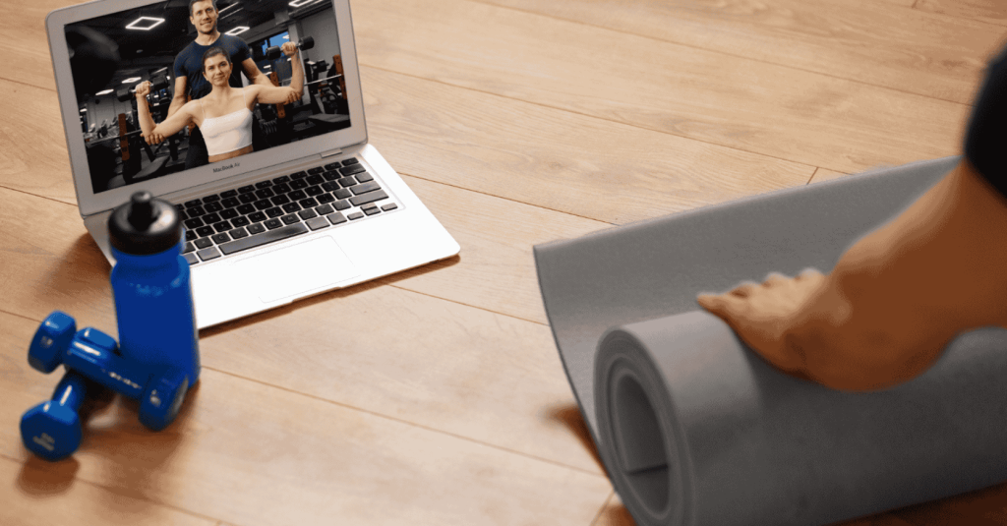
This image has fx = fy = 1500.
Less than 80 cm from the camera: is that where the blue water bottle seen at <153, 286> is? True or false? False.
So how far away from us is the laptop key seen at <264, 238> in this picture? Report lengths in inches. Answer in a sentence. In this image, the depth of the laptop key seen at <264, 238> is roughly 62.2 in.
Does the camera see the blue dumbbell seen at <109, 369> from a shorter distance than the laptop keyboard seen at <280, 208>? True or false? True.
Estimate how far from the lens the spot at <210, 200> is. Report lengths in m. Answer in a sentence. The spot at <210, 200> is at a depth of 1.607 m.
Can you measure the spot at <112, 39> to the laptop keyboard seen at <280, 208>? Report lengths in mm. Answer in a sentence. Measured in 3D, the distance from the spot at <112, 39> to the laptop keyboard seen at <280, 208> is 250 mm.
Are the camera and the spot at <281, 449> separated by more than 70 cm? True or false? True.
